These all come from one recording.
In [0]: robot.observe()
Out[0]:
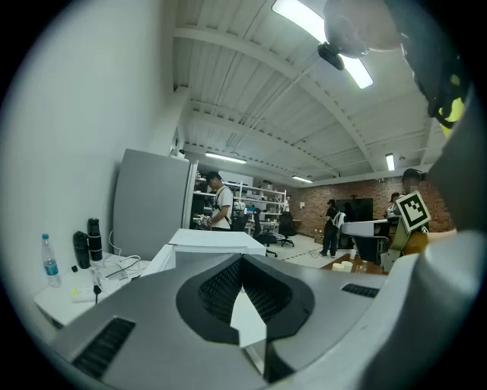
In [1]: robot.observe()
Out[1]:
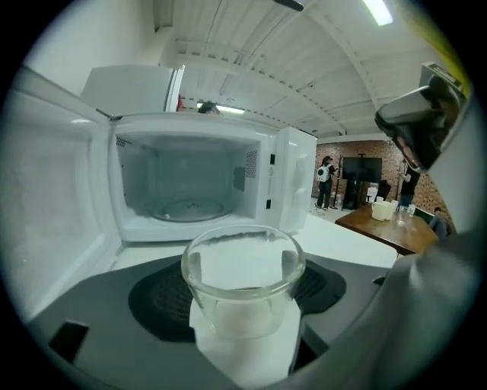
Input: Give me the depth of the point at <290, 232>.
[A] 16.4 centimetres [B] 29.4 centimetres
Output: [B]
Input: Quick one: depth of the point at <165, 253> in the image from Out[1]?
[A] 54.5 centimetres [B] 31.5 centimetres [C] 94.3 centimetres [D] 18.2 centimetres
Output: [D]
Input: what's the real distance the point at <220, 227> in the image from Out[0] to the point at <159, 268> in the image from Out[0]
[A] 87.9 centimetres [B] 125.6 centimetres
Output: [B]
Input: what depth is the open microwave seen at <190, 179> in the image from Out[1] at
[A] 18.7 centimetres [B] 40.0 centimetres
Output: [B]
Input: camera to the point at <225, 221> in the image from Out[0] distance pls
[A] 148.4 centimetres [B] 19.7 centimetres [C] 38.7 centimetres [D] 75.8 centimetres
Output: [A]
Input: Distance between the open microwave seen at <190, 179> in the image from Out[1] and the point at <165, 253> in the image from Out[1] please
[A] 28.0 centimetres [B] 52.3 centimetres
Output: [A]
